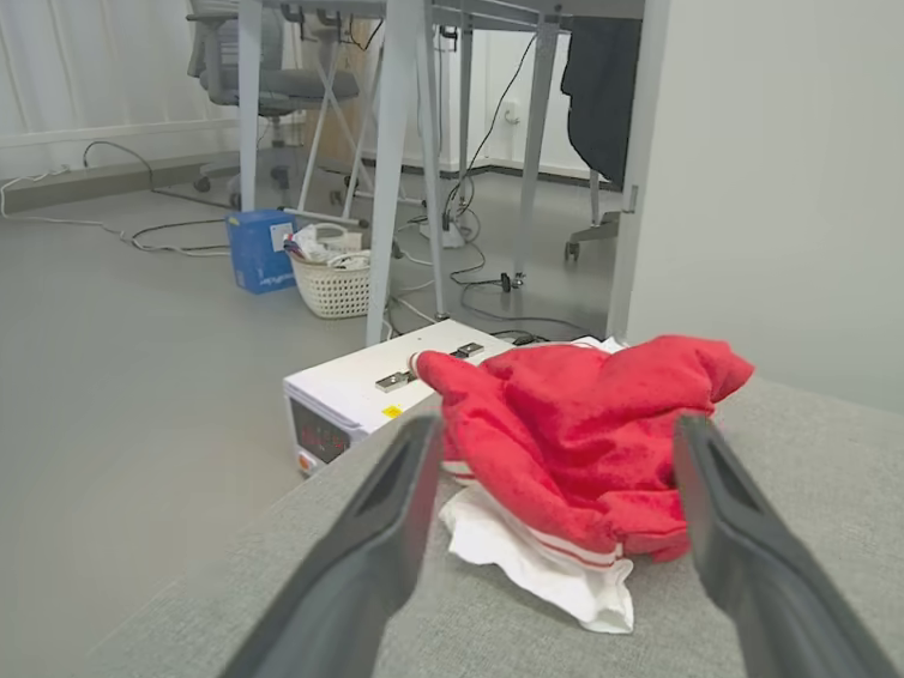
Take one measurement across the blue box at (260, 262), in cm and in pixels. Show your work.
True span ≈ 21.8 cm
Opposite edges: (260, 210), (260, 292)
Span in pixels = 292 - 210 = 82 px
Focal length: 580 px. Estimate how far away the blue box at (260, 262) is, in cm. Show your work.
Depth = focal length * true span / span in pixels = 580 * 21.8 / 82 = 154.2 cm
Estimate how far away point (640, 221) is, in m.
0.74
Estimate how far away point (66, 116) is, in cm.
228.2
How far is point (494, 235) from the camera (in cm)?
222.7
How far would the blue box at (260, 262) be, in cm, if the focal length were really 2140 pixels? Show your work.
Depth = focal length * true span / span in pixels = 2140 * 21.8 / 82 = 568.9 cm
